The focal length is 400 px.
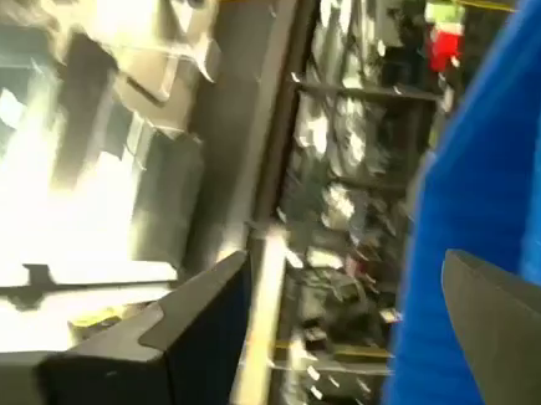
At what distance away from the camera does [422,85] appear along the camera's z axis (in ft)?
11.785

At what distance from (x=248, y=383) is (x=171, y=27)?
3.124 m

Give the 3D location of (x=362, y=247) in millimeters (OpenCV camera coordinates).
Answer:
(819, 399, 3498)

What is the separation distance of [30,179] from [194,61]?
3.811ft

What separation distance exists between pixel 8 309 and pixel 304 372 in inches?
98.06

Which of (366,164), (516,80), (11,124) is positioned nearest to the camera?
(516,80)

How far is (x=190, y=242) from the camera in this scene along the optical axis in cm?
377.4

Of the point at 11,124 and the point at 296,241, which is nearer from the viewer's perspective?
the point at 11,124

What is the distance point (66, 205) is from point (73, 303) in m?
0.582

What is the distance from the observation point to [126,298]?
7.506 feet

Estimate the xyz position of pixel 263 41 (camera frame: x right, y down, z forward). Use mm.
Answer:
(-60, -1565, 3918)

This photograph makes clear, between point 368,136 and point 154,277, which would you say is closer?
point 154,277

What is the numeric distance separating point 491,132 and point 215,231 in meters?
3.506

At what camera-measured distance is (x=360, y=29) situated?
12.440 feet

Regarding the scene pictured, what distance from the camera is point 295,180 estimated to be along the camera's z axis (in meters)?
3.804

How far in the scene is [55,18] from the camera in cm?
223.3

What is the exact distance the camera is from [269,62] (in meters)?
3.876

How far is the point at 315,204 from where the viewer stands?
372.9cm

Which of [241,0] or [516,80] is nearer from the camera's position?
[516,80]

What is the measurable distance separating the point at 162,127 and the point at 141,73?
2.156 feet

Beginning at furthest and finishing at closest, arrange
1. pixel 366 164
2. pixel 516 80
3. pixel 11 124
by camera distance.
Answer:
pixel 366 164
pixel 11 124
pixel 516 80

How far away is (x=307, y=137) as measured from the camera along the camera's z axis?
3819 millimetres

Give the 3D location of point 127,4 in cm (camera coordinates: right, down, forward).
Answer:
(-102.4, -143.8, 301.0)
